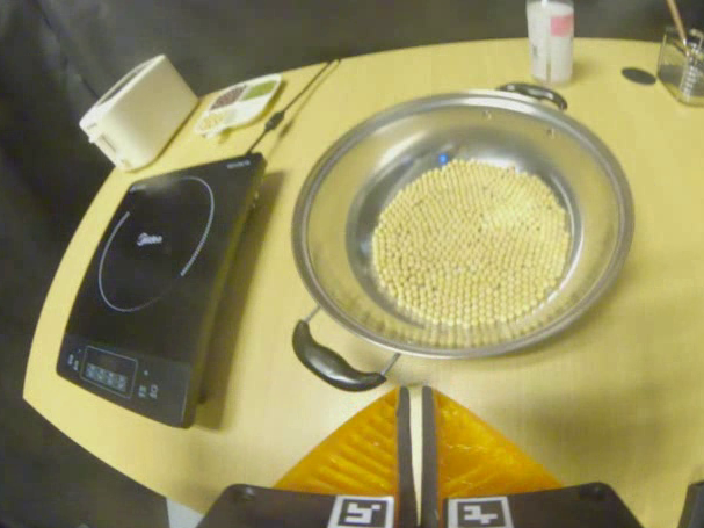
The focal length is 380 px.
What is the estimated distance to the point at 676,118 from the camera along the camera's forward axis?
0.299 m

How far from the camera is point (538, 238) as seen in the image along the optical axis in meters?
0.282

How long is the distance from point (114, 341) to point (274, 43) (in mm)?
605

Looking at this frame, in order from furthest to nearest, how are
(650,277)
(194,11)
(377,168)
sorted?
(194,11)
(377,168)
(650,277)

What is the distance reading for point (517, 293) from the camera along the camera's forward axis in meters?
0.270

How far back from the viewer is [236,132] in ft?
1.839

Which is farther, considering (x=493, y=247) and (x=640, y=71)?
(x=640, y=71)

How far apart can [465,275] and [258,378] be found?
8.60 inches

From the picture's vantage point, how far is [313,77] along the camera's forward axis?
584 mm

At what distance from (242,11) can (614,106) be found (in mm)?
628

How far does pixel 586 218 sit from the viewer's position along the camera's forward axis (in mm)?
252

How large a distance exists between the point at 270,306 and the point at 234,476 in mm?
197

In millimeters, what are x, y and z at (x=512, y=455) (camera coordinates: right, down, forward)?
(45, 67, 90)

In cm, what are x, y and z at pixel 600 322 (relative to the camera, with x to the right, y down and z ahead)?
(19.2, 5.6, 24.2)

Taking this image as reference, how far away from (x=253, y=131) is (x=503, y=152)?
39.8cm

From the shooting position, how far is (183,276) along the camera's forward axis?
1.188 feet

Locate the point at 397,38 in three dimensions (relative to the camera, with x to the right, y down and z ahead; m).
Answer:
(0.062, -0.441, 0.532)

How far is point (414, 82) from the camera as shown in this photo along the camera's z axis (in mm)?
484

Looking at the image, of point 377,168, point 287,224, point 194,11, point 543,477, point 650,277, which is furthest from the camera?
point 194,11

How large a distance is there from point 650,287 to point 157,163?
757 mm

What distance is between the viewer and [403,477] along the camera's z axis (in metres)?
0.087

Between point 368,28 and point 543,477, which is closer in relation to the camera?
point 543,477
